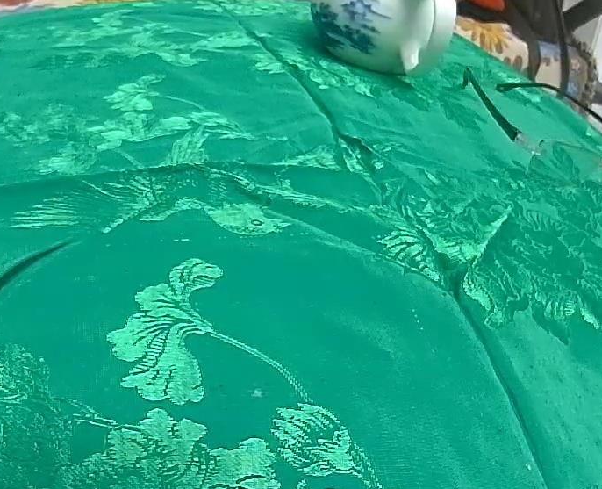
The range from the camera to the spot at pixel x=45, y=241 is 17.3 cm.
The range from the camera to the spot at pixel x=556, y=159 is 30.8 cm.
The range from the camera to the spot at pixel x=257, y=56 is 34.9 cm.
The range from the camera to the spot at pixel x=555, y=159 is 30.8 cm.
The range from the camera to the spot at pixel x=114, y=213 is 19.0 cm.
